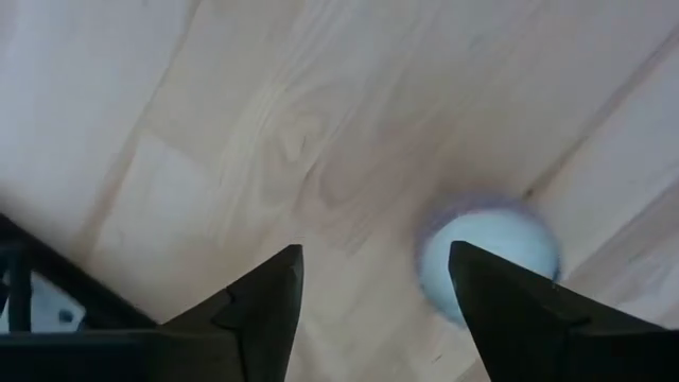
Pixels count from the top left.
Could you estimate how far the spot at pixel (x=320, y=151) is from the camera?
(A) 7.3 inches (B) 13.6 inches
A
Tell me the distance from the camera to the spot at pixel (x=504, y=99).
(A) 3.6 inches (B) 1.2 inches (C) 6.3 inches (D) 2.1 inches
C
Depth to the spot at pixel (x=155, y=83), please.
(A) 13.5 inches (B) 7.6 inches
B
How do the spot at pixel (x=125, y=353) and the spot at pixel (x=271, y=81) compare, which is closer to the camera?
(A) the spot at pixel (x=271, y=81) (B) the spot at pixel (x=125, y=353)
B
the depth at the spot at pixel (x=452, y=167)?
(A) 3.2 inches (B) 6.9 inches (C) 1.5 inches (D) 14.9 inches
B
depth from camera for the spot at pixel (x=168, y=314)
(A) 9.6 inches (B) 4.9 inches
A
